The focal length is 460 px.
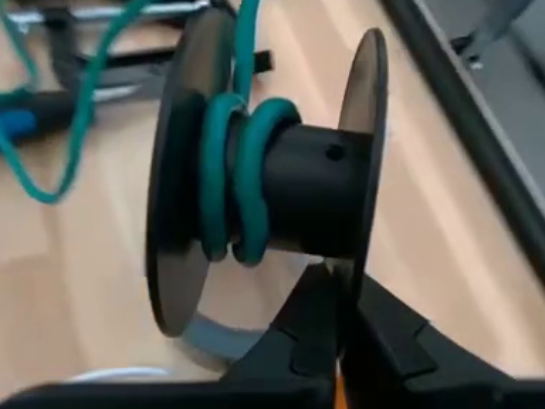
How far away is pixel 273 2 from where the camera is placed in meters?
0.398

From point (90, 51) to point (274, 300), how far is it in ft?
0.731

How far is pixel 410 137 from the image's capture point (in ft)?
1.192

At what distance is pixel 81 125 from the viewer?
31.1 centimetres

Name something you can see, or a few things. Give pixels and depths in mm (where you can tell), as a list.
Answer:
- black spool [315,192]: 97 mm
- green cord [251,173]

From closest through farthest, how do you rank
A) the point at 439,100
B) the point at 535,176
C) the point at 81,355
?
the point at 81,355, the point at 439,100, the point at 535,176

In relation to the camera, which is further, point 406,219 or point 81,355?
point 406,219

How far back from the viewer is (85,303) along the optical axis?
0.903ft

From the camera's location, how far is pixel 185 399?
34 millimetres

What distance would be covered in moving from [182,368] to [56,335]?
2.95 inches

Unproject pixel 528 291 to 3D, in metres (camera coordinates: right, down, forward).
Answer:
(0.186, 0.063, 0.324)

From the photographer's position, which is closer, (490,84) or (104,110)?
(104,110)

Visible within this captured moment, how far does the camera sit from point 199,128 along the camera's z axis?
0.343 feet

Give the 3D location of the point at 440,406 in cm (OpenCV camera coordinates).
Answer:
(1.8, 2.2, 4.8)

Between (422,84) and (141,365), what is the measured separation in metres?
0.307

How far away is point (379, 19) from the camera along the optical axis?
411 mm

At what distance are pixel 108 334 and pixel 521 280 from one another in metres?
0.284

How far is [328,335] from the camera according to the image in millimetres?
70
